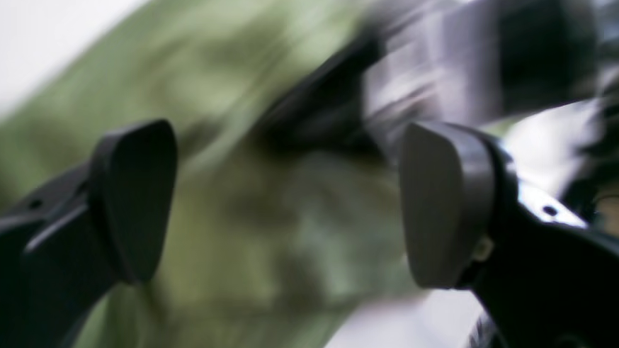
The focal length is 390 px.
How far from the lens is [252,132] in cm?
23.4

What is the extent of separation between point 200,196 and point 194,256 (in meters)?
0.034

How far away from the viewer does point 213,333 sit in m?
0.207

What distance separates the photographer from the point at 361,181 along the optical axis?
0.243m

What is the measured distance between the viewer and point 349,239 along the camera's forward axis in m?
0.235

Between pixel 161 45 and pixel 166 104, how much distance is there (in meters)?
0.038

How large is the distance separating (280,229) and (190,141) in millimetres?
74

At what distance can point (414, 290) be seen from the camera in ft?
0.783

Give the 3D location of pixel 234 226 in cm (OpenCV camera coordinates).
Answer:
(-4.3, 3.0, 22.1)

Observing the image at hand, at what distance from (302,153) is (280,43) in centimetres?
7.5

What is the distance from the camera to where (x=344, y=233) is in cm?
23.5

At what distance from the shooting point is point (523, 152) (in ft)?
0.874

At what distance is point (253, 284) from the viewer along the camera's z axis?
217 mm

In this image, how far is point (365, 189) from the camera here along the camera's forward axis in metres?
0.243

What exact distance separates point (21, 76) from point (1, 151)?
4.4 cm

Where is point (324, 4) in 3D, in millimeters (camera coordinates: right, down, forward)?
(10, -115, 263)

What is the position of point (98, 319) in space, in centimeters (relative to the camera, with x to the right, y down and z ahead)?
(-10.9, 7.5, 19.4)

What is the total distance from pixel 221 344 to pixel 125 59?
17.2 centimetres
